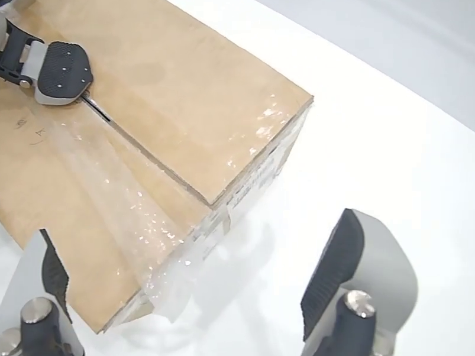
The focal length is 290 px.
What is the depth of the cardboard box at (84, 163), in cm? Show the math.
True size ≈ 23.6 cm
Endpoints: (8, 232), (225, 38)
Size in the image = sqrt((225 - 8)^2 + (232 - 38)^2) = 291 px
Depth = focal length * true size / size in the image = 290 * 23.6 / 291 = 23.5 cm
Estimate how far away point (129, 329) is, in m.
0.347
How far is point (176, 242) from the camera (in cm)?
20.2
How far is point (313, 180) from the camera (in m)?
0.373
